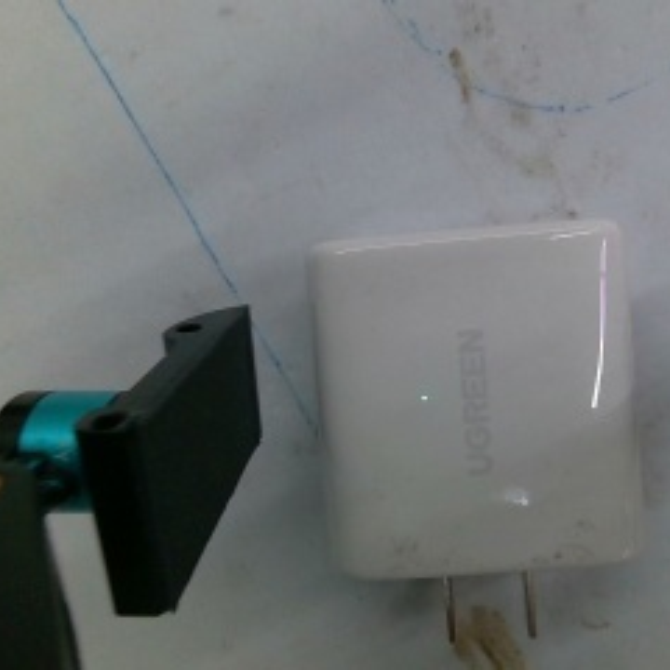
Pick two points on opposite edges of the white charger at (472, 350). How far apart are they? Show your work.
Physical span: about 4.8 cm
Edges: (464, 229), (489, 571)
Span in the image = sqrt((489 - 464)^2 + (571 - 229)^2) = 343 px
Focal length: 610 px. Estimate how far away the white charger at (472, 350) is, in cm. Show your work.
Distance from the camera = focal length * physical span / span in the image = 610 * 4.8 / 343 = 8.5 cm
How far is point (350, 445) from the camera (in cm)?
8.6
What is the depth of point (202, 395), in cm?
7.8
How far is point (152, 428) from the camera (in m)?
0.07
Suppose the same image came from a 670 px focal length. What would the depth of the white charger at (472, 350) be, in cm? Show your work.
Distance from the camera = focal length * physical span / span in the image = 670 * 4.8 / 343 = 9.4 cm
